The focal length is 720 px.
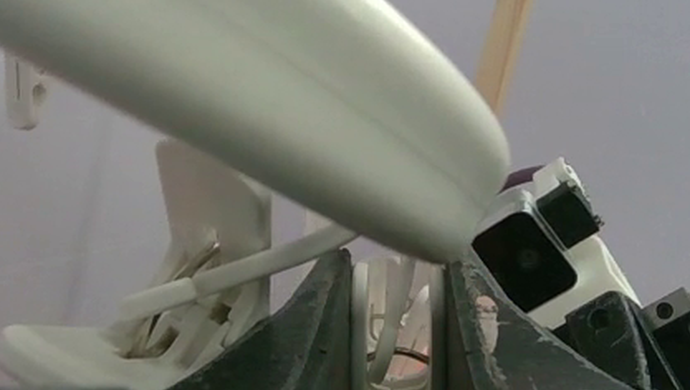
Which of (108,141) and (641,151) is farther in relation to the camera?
(641,151)

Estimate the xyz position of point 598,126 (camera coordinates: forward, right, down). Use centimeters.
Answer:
(73.1, 26.7, -7.2)

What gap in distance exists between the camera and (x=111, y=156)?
658 mm

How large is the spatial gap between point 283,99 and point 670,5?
72.0cm

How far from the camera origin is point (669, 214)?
71.5 centimetres

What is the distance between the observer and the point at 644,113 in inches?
28.13

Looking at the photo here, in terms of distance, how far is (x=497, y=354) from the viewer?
0.289ft

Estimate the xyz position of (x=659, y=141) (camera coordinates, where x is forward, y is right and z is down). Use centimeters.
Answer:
(71.2, 32.6, -5.6)

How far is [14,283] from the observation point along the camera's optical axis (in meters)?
0.59

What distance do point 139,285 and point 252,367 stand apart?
2.323ft

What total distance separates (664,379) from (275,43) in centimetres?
20.0

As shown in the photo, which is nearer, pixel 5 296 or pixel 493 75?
pixel 493 75

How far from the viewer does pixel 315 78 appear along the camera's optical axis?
92mm

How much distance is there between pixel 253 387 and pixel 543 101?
2.342 ft

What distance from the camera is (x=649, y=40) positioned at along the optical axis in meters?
0.71

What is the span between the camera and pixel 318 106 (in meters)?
0.09

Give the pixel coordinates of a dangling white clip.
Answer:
(397, 351)
